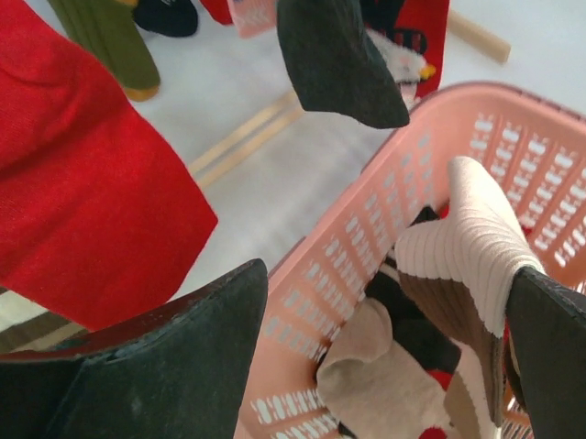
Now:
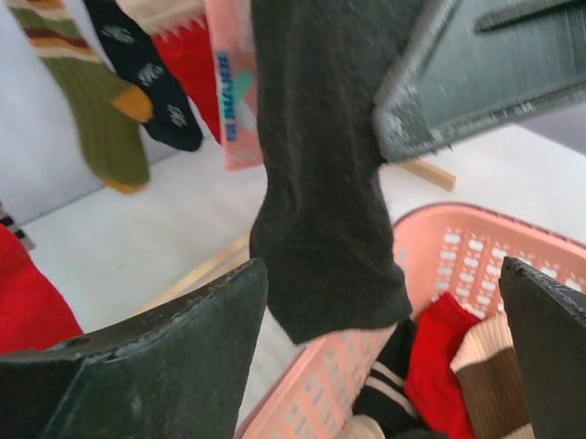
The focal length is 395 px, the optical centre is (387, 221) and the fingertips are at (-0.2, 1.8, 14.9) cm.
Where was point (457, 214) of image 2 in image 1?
[491, 97]
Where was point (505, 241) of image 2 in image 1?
[546, 133]
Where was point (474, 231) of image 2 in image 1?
[510, 119]
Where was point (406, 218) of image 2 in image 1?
[431, 99]
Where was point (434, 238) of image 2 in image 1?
[462, 125]
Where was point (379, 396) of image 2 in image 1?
[391, 283]
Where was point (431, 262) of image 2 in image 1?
[458, 151]
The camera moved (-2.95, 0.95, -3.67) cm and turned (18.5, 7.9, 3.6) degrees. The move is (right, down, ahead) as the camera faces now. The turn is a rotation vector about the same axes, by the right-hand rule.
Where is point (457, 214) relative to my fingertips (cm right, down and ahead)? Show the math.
Same point in image 1: (491, 97)
Lens distortion: small
Corrected for the turn = (491, 97) rotated by (-18.5, -7.9, -3.6) degrees = (427, 226)
Shift in x = 427 - 457 = -30 px
Pixels from centre = 427 - 387 = 40 px
Depth = (focal length · move right - pixels from centre · move ahead) / shift = (395 · (-2.95) - 40 · (-3.67)) / (-30) = (-1165.25 - (-146.8)) / (-30) = -1018.45 / (-30) = 33.9 cm
Right of the camera = (x - centre x) · depth / focal length = (457 - 387) · 33.9 / 395 = 6.0 cm
Down from the camera = (y - centre y) · depth / focal length = (214 - 221) · 33.9 / 395 = -0.6 cm
From the fingertips = (right, down, depth) - fingertips = (6.0, -0.6, 33.9) - (-0.2, 1.8, 14.9) = (6.2, -2.4, 19.0) cm
Is that point where the fingertips would close? no
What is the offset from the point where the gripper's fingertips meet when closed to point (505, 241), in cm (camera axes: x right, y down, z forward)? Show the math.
Same point in image 1: (546, 133)
Lens distortion: small
Corrected for the turn = (546, 133) rotated by (-18.5, -7.9, -3.6) degrees = (481, 256)
Shift in x = 481 - 505 = -24 px
Pixels from centre = 481 - 387 = 94 px
Depth = (focal length · move right - pixels from centre · move ahead) / shift = (395 · (-2.95) - 94 · (-3.67)) / (-24) = (-1165.25 - (-344.98)) / (-24) = -820.27 / (-24) = 34.2 cm
Right of the camera = (x - centre x) · depth / focal length = (505 - 387) · 34.2 / 395 = 10.2 cm
Down from the camera = (y - centre y) · depth / focal length = (241 - 221) · 34.2 / 395 = 1.7 cm
From the fingertips = (right, down, depth) - fingertips = (10.2, 1.7, 34.2) - (-0.2, 1.8, 14.9) = (10.4, -0.1, 19.3) cm
Is that point where the fingertips would close? no
